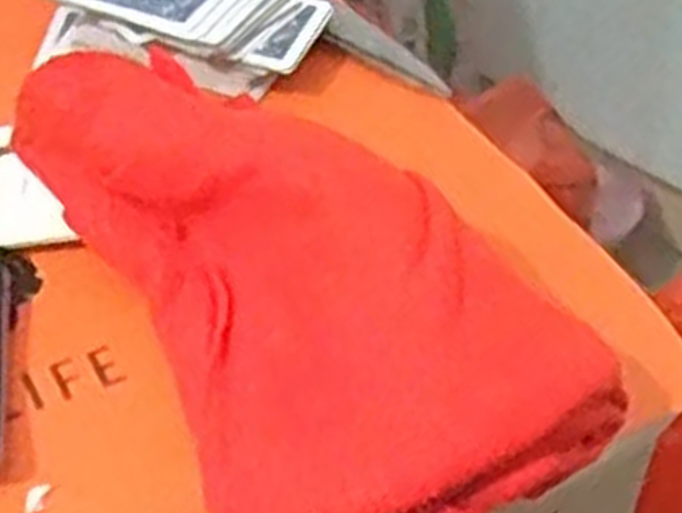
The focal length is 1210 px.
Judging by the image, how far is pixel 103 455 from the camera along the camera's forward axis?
0.38 m

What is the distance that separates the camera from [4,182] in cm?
46.2

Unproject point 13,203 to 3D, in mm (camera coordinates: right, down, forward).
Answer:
(-122, -20, 456)

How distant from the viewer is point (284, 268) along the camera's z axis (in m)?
0.38

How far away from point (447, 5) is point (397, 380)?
3.662 ft

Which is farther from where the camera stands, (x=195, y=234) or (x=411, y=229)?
(x=195, y=234)

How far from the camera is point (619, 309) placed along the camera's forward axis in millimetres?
438

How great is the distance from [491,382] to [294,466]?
0.06 m

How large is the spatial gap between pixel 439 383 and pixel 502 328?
0.093 ft

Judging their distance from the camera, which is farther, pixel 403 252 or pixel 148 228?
pixel 148 228

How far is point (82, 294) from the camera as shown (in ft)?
1.41

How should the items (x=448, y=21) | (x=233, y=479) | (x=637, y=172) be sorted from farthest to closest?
(x=448, y=21), (x=637, y=172), (x=233, y=479)

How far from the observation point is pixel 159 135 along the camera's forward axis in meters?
0.39

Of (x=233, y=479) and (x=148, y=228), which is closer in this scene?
(x=233, y=479)

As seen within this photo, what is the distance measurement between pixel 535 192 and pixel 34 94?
0.19 metres

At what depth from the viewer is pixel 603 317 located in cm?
43.8

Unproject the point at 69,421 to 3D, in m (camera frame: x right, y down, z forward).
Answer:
(-0.085, 0.052, 0.387)

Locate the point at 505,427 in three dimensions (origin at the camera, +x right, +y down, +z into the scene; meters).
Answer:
(0.046, 0.048, 0.344)

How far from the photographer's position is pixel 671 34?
1.16 meters

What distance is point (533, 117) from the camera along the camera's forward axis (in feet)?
2.94

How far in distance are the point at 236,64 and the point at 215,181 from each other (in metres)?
0.13

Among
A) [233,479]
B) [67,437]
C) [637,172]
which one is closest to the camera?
[233,479]

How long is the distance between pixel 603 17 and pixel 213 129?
927 mm
